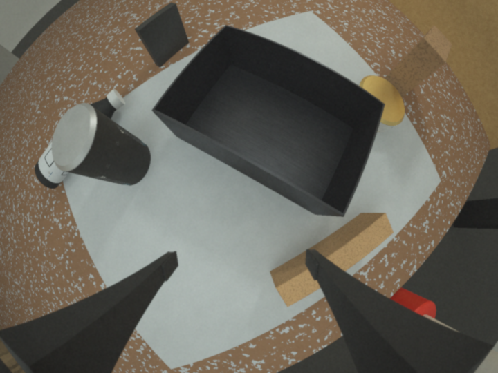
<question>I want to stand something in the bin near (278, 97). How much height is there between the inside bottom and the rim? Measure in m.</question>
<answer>0.08</answer>
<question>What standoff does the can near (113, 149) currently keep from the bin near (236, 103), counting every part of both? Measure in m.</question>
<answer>0.04</answer>
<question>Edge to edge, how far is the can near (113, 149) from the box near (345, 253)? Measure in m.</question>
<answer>0.20</answer>
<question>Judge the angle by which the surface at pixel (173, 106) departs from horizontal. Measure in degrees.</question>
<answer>90</answer>
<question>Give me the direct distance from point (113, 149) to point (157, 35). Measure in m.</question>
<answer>0.18</answer>
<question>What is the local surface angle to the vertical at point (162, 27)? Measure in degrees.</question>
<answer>0</answer>
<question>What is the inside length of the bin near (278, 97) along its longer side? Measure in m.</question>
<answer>0.20</answer>
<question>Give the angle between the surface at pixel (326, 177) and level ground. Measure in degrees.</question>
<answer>0</answer>
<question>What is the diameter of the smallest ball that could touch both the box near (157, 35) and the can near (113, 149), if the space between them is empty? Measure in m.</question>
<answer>0.13</answer>
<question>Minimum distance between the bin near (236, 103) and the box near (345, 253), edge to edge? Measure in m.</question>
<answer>0.03</answer>
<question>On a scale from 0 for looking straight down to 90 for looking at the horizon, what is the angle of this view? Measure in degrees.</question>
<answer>6</answer>
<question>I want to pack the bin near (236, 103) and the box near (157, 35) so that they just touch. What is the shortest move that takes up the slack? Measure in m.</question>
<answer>0.09</answer>
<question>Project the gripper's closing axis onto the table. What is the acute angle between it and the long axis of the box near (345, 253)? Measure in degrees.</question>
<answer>28</answer>
